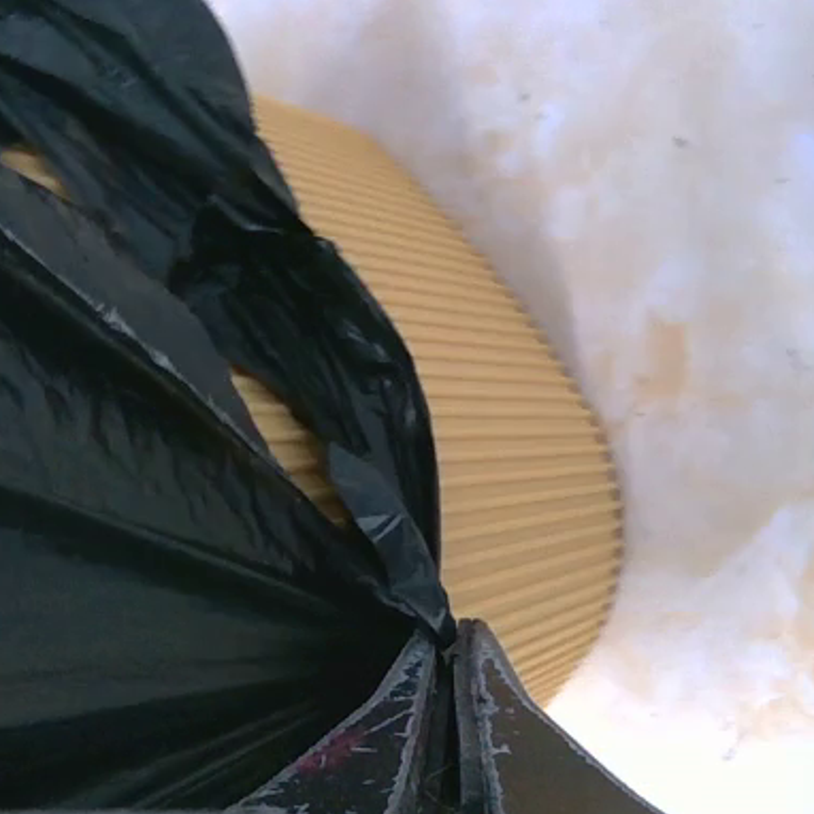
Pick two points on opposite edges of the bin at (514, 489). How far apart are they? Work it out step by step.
True size ≈ 15.2 cm
Edges: (374, 141), (582, 656)
Size in the image = √((582 - 374)² + (656 - 141)²) = 555 px
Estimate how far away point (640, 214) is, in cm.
21.0
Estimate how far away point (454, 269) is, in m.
0.225
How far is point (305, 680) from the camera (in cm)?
16.9
